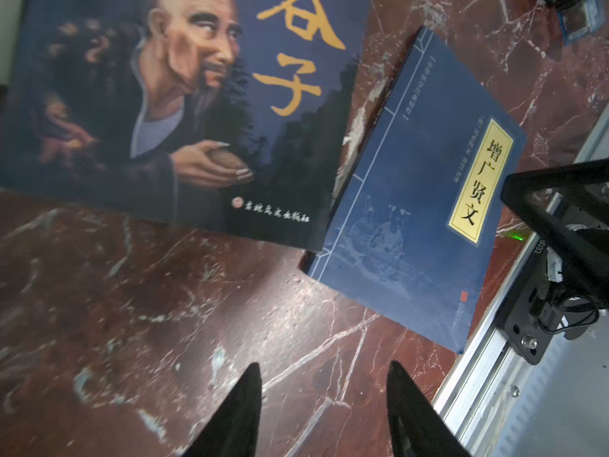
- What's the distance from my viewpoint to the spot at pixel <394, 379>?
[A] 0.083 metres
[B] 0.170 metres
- A
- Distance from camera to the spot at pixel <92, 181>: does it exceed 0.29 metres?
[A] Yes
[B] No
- B
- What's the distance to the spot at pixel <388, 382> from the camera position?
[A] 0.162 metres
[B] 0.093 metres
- B
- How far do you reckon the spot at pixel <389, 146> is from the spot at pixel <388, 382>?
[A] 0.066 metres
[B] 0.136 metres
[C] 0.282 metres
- B
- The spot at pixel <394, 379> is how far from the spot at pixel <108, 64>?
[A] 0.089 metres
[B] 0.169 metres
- B
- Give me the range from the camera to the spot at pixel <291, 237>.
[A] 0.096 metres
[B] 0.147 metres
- B
